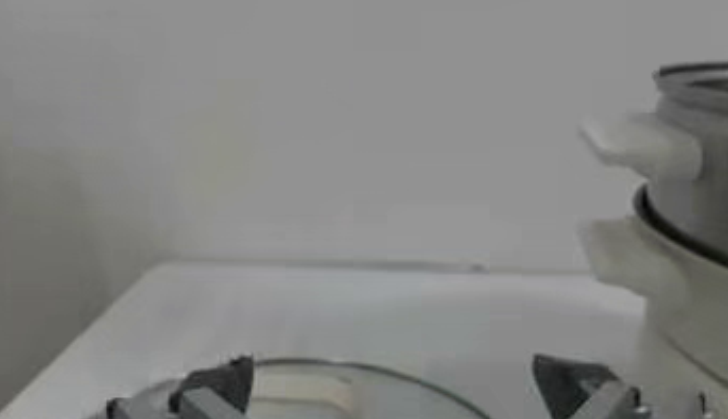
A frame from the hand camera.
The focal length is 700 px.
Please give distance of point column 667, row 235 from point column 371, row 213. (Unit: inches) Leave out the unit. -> 15.0
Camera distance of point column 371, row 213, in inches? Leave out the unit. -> 27.2
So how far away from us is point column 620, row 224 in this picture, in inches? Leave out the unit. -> 15.1
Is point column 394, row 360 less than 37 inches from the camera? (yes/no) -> Yes
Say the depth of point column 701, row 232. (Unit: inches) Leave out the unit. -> 12.5
